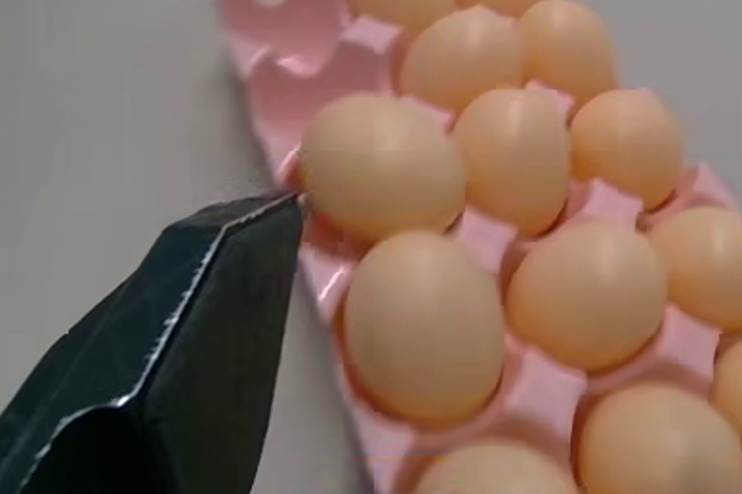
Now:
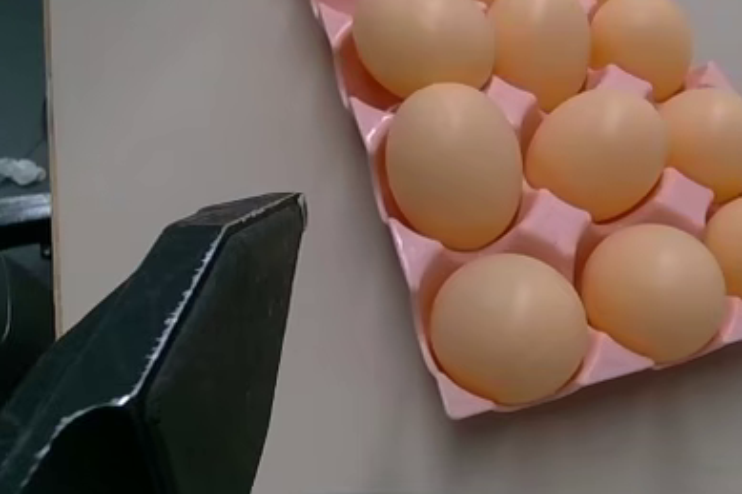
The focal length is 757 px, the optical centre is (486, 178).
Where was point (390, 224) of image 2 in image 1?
[352, 411]
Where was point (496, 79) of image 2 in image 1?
[469, 210]
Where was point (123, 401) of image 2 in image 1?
on the gripper
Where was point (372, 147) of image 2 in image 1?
[329, 310]
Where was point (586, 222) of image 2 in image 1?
[582, 389]
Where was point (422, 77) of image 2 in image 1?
[384, 218]
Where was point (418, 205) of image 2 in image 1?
[386, 383]
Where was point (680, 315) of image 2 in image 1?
out of view
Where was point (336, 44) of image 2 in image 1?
[281, 174]
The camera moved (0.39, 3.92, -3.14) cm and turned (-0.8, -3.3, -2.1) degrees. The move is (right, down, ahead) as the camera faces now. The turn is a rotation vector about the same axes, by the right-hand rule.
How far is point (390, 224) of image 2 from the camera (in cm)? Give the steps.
In image 1: (352, 411)
Lens distortion: small
Without the rotation = (352, 411) rotated by (0.8, 3.3, 2.1) degrees = (389, 393)
Shift in y = 393 - 224 = 169 px
Pixels from centre = 393 - 178 = 215 px
Depth = (focal length * move down - pixels from centre * move ahead) / shift = (757 * 3.92 - 215 * (-3.14)) / 169 = (2967.44 - (-675.1)) / 169 = 3642.54 / 169 = 21.6 cm
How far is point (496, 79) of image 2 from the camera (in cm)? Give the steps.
In image 1: (469, 210)
Lens distortion: small
Without the rotation = (469, 210) rotated by (0.8, 3.3, 2.1) degrees = (512, 200)
Shift in y = 200 - 79 = 121 px
Pixels from centre = 200 - 178 = 22 px
Depth = (focal length * move down - pixels from centre * move ahead) / shift = (757 * 3.92 - 22 * (-3.14)) / 121 = (2967.44 - (-69.08)) / 121 = 3036.52 / 121 = 25.1 cm
